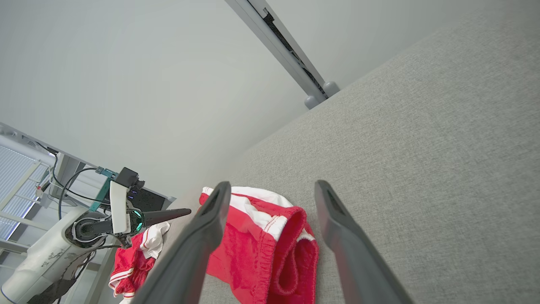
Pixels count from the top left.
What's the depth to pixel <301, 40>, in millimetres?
562
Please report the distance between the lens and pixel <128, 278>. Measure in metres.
0.498
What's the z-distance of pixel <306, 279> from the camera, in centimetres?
20.2
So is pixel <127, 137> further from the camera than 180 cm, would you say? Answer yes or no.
No
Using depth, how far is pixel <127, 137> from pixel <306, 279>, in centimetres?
90.8
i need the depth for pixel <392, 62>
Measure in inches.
12.8
